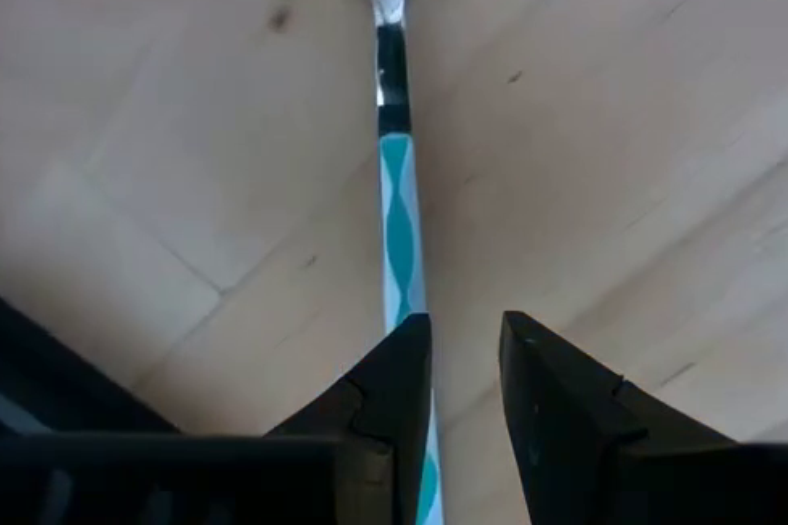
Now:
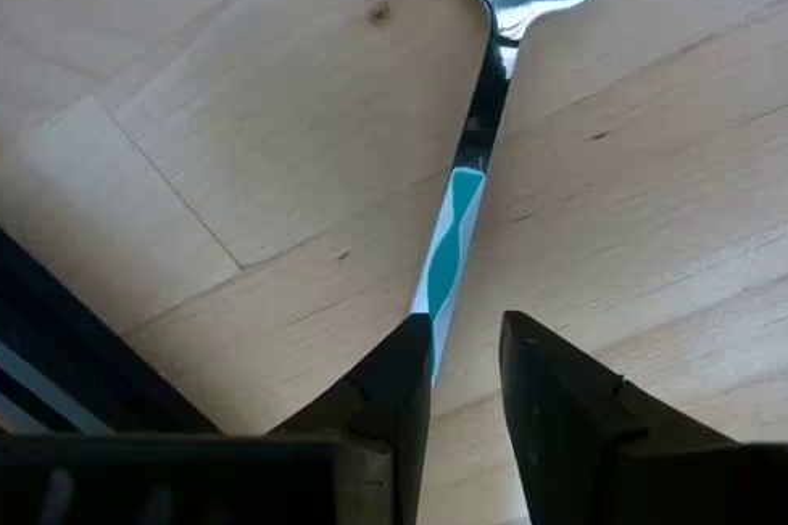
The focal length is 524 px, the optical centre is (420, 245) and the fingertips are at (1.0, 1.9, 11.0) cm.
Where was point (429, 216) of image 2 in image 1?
[374, 197]
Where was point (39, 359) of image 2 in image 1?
[48, 416]
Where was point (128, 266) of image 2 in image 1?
[122, 316]
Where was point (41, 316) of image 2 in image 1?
[49, 377]
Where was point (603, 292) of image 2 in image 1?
[576, 236]
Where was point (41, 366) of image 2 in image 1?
[50, 422]
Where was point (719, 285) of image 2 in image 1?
[697, 201]
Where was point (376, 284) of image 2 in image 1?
[347, 281]
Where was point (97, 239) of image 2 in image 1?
[91, 295]
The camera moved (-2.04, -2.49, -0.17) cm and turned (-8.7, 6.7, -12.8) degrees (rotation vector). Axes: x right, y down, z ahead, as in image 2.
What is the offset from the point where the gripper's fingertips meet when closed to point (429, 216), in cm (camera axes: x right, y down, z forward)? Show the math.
In image 1: (374, 197)
Lens distortion: small
With the camera's turn undone = (374, 197) rotated by (8.7, -6.7, 12.8) degrees = (331, 98)
Shift in y = 98 − 216 = -118 px
Pixels from centre = 98 − 245 = -147 px
Depth = (focal length × move down − pixels from centre × move ahead) / shift = (524 × (-2.49) − (-147) × (-0.17)) / (-118) = (-1304.76 − 24.99) / (-118) = -1329.75 / (-118) = 11.3 cm
Right of the camera = (x − centre x) × depth / focal length = (429 − 420) × 11.3 / 524 = 0.2 cm
Down from the camera = (y − centre y) × depth / focal length = (216 − 245) × 11.3 / 524 = -0.6 cm
Offset = (right, down, depth) − fingertips = (0.2, -0.6, 11.3) − (1.0, 1.9, 11.0) = (-0.8, -2.5, 0.3) cm
Between the fingers? no
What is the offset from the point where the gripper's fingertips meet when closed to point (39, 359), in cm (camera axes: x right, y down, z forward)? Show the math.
In image 1: (48, 416)
Lens distortion: small
With the camera's turn undone = (48, 416) rotated by (8.7, -6.7, 12.8) degrees = (-64, 246)
Shift in y = 246 − 359 = -113 px
Pixels from centre = 246 − 245 = 1 px
Depth = (focal length × move down − pixels from centre × move ahead) / shift = (524 × (-2.49) − 1 × (-0.17)) / (-113) = (-1304.76 − (-0.17)) / (-113) = -1304.59 / (-113) = 11.5 cm
Right of the camera = (x − centre x) × depth / focal length = (39 − 420) × 11.5 / 524 = -8.4 cm
Down from the camera = (y − centre y) × depth / focal length = (359 − 245) × 11.5 / 524 = 2.5 cm
Offset = (right, down, depth) − fingertips = (-8.4, 2.5, 11.5) − (1.0, 1.9, 11.0) = (-9.4, 0.6, 0.5) cm
Between the fingers? no
